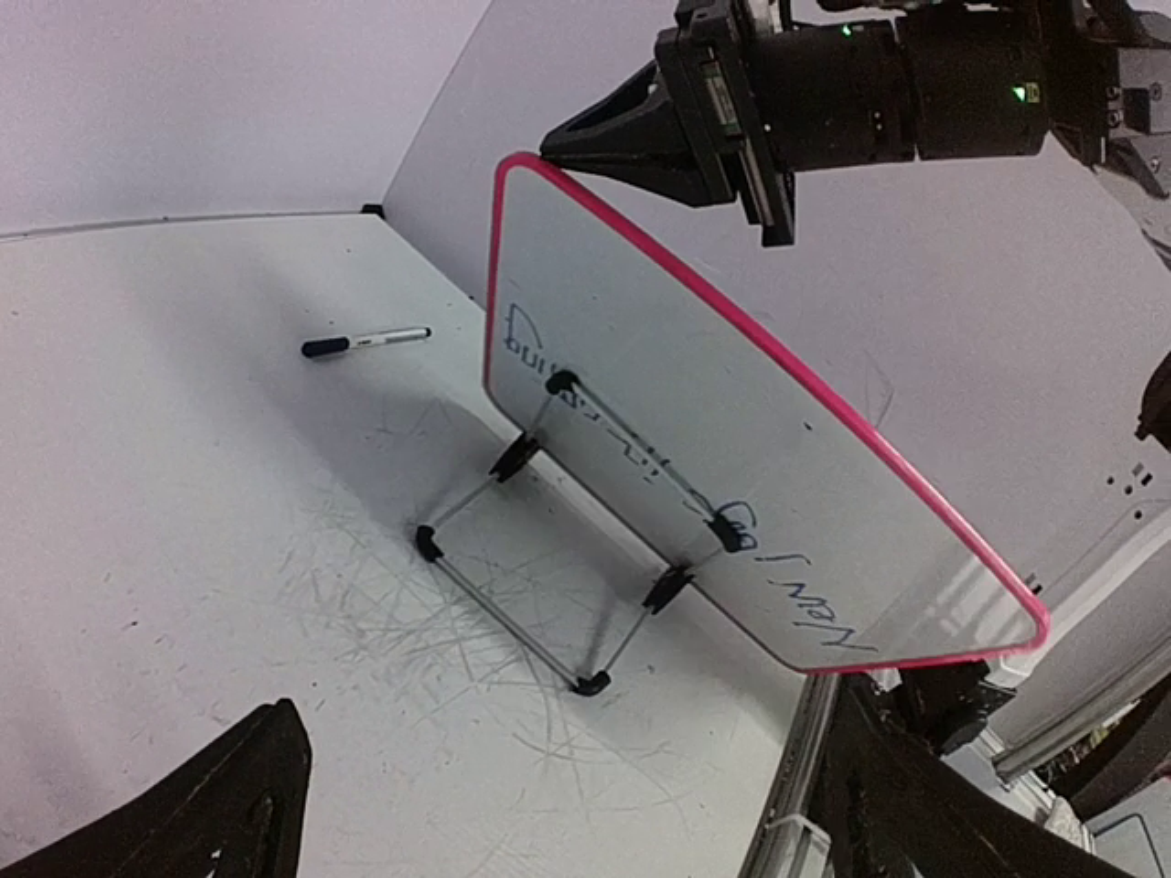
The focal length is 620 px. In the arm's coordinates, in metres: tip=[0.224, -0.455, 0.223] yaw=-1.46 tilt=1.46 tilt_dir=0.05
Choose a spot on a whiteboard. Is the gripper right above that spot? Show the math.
Whiteboard: at (769, 441)
Spot straight below the gripper: below the image
Gap right in the image ≈ 0.121 m
Gap up in the image ≈ 0.197 m
Image right, in the arm's axes = (cos(yaw), sin(yaw)) = (cos(-1.46), sin(-1.46)) = (0.111, -0.994)
Image up, in the arm's axes = (-sin(yaw), cos(yaw)) = (0.994, 0.111)
Move = gap right * image right + gap up * image up = 0.121 * (0.111, -0.994) + 0.197 * (0.994, 0.111) = (0.209, -0.098) m
New position = tip + move = (0.224, -0.455) + (0.209, -0.098) = (0.433, -0.553) m
Distance to move = sqrt(0.209^2 + (-0.098)^2) = 0.231 m
Lined up (within 0.02 m)? 0.231 >= 0.02, so no
